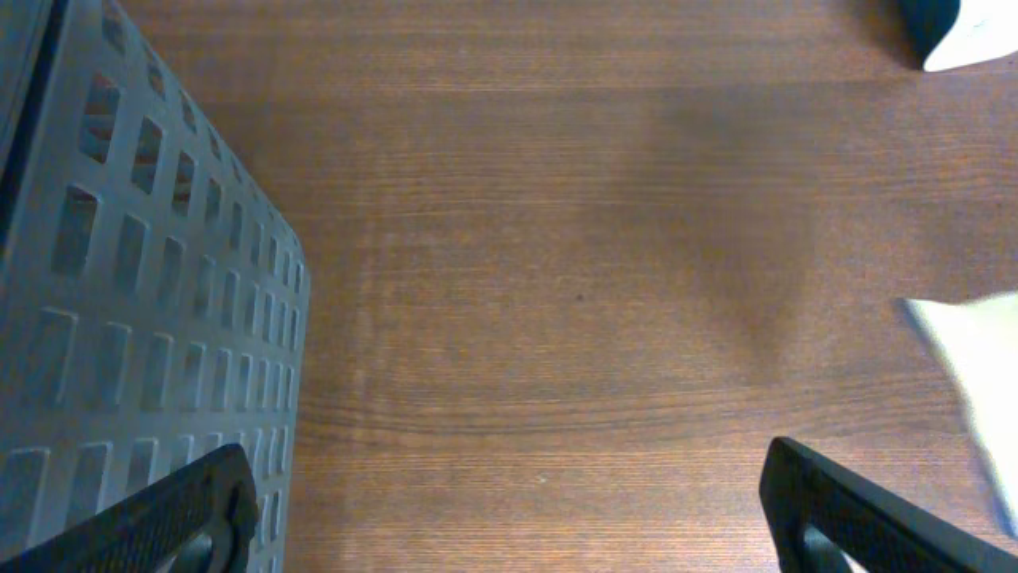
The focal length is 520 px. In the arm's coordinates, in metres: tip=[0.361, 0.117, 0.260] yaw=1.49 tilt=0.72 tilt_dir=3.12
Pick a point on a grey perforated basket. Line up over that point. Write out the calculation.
Grey perforated basket: at (156, 280)
Where the gripper would land: (527, 439)
Offset right in the image ~ -0.131 m
Offset up in the image ~ 0.057 m
Image right, in the arm's axes = (cos(yaw), sin(yaw)) = (cos(1.49), sin(1.49)) = (0.081, 0.997)
Image up, in the arm's axes = (-sin(yaw), cos(yaw)) = (-0.997, 0.081)
Move = offset right * image right + offset up * image up = -0.131 * (0.081, 0.997) + 0.057 * (-0.997, 0.081) = (-0.067, -0.126) m
Target = tip + move = (0.361, 0.117) + (-0.067, -0.126) = (0.294, -0.009) m
Distance to move = sqrt((-0.067)**2 + (-0.126)**2) = 0.143 m
Lined up before moving (within 0.02 m)? 0.143 >= 0.02, so no
